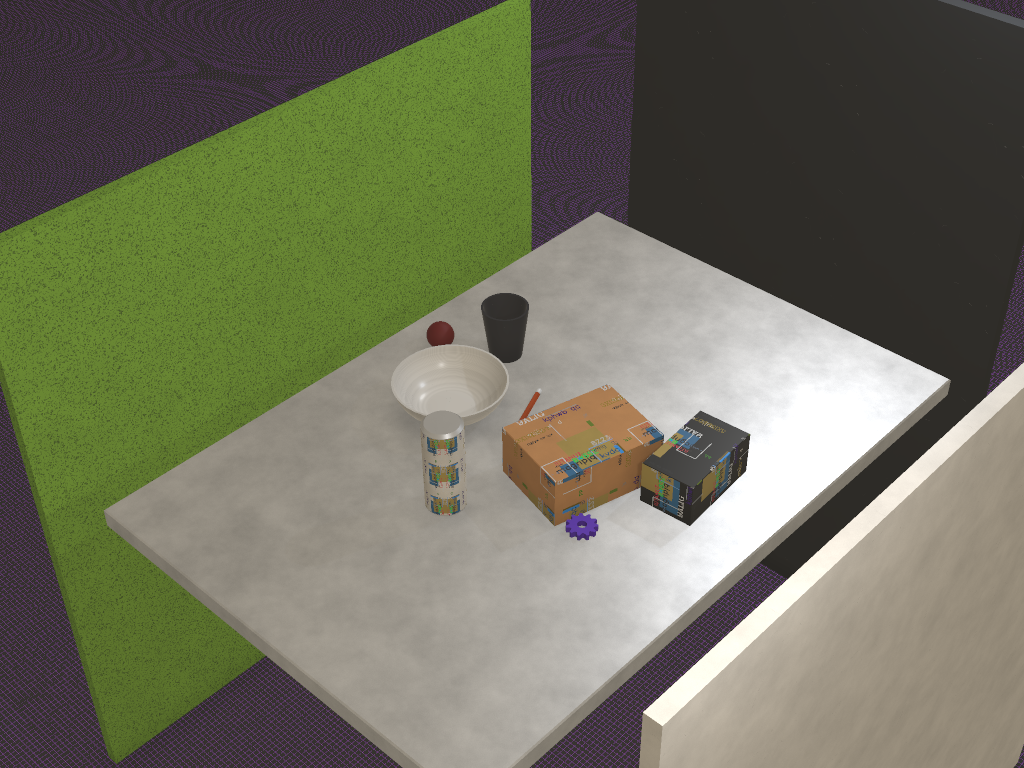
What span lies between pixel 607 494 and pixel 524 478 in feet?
0.35

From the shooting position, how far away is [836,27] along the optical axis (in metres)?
2.02

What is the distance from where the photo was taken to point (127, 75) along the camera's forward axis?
165.11 inches

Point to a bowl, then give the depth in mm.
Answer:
[450, 382], 2048 mm

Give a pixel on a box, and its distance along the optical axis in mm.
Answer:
(694,467), 1823 mm

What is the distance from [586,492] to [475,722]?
0.35m

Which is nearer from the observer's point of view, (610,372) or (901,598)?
(901,598)

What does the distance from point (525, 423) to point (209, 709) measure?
901 mm

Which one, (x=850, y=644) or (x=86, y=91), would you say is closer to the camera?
(x=850, y=644)

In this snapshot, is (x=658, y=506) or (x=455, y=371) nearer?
(x=658, y=506)

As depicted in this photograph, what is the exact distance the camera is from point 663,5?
7.293ft

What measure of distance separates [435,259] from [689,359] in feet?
1.67

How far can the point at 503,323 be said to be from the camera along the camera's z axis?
6.686 ft

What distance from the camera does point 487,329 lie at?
2063 millimetres

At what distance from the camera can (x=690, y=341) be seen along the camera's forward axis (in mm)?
2128

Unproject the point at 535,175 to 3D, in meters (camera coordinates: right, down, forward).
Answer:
(0.059, -0.526, 3.744)

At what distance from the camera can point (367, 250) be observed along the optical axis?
2267mm

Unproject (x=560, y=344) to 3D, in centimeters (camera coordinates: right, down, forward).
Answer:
(6.9, -5.7, 212.6)

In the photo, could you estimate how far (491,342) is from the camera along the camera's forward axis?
6.807 ft
